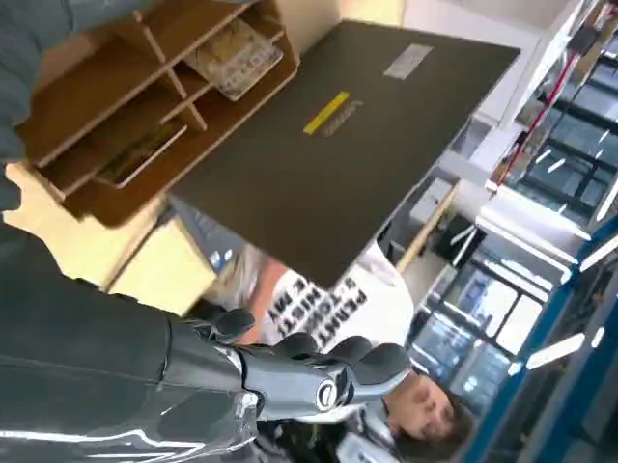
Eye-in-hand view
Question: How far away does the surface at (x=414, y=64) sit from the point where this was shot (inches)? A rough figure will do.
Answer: The camera is 19 in from the surface at (x=414, y=64).

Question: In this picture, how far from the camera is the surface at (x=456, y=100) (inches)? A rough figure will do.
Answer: It's 17 in away.

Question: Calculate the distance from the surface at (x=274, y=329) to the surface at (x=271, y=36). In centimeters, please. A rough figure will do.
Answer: I'd say 87 cm.

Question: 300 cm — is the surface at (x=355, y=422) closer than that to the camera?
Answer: yes

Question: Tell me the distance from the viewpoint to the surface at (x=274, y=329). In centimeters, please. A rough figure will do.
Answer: Depth: 109 cm.

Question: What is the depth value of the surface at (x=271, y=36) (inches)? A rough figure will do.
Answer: 12 in or so.

